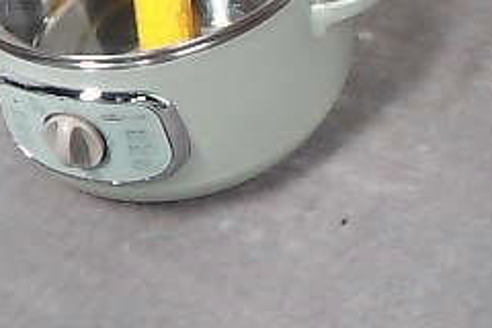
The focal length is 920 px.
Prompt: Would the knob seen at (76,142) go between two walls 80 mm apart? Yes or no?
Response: Yes

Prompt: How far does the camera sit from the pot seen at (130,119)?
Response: 0.508 m

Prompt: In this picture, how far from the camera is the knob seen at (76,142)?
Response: 0.521 m

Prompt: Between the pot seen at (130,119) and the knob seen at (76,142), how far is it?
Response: 0.035 m

